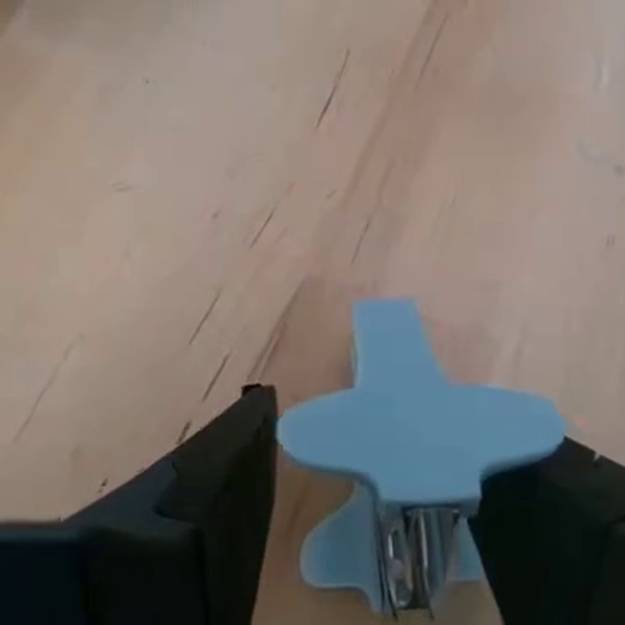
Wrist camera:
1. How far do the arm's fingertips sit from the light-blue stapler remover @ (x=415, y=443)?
3.7 centimetres
